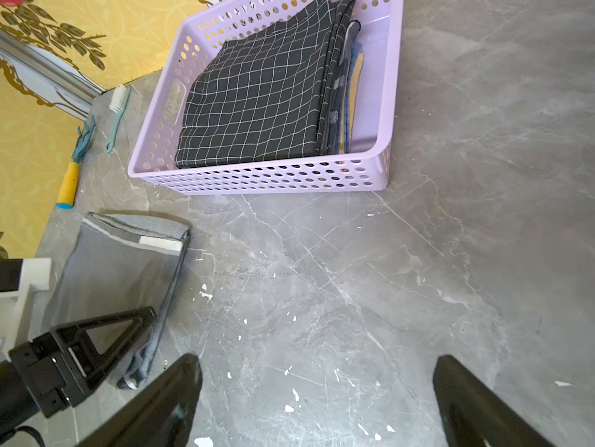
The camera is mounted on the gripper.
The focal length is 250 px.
<question>is the surface at x=76, y=269 nearer to camera compared to the surface at x=447, y=317</question>
<answer>No.</answer>
<question>does the surface at x=174, y=219 sit closer to the lens than the surface at x=50, y=370 does</question>
<answer>No.</answer>
<question>I'm wondering how far the surface at x=174, y=219 is from the surface at x=273, y=334.</question>
<answer>24.2 centimetres.</answer>
<question>Which one is less deep in the scene, the surface at x=552, y=338 or the surface at x=273, y=334?</question>
<answer>The surface at x=552, y=338.</answer>
<question>Roughly how far is the surface at x=76, y=269 from the surface at x=552, y=338 in the actual scene?</question>
<answer>67.4 centimetres.</answer>
<question>For this image, is the surface at x=290, y=47 less than 61 centimetres away from the camera?</question>
<answer>Yes.</answer>
<question>What is the distance between the surface at x=290, y=47 and the surface at x=50, y=370, measured point to point?</question>
<answer>39.6 centimetres.</answer>
